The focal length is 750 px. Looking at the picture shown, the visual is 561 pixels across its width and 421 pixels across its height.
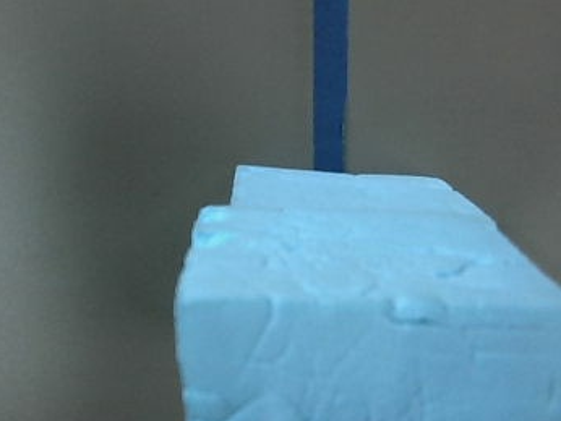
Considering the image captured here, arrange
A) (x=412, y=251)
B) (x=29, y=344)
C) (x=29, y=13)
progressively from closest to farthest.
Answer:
(x=412, y=251) < (x=29, y=13) < (x=29, y=344)

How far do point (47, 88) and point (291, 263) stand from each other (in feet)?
0.368

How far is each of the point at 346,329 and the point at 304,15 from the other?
11.5 centimetres

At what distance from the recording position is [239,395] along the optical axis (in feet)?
0.422

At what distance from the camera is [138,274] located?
0.232 m

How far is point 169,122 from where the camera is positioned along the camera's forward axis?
221mm

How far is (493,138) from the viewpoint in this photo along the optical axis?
222 millimetres

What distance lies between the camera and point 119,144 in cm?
22.3

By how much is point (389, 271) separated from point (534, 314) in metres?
0.027

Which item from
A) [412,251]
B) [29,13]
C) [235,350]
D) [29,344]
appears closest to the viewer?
[235,350]

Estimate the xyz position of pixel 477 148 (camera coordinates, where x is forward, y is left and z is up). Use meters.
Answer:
(0.223, -0.059, 0.019)

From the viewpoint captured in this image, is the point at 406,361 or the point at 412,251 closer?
the point at 406,361

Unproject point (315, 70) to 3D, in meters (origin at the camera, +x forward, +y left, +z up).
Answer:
(0.218, -0.010, 0.041)

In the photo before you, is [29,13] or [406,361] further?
[29,13]

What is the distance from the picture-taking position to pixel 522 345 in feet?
0.445

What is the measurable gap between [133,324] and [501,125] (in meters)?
0.127

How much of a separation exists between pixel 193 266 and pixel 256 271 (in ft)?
0.039

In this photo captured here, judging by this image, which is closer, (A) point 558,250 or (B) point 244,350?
(B) point 244,350

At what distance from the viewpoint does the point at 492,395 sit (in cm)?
13.3

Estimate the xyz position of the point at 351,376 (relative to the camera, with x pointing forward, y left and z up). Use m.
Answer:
(0.129, -0.012, -0.028)

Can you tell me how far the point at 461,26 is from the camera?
0.705ft

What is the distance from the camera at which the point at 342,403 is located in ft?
0.425
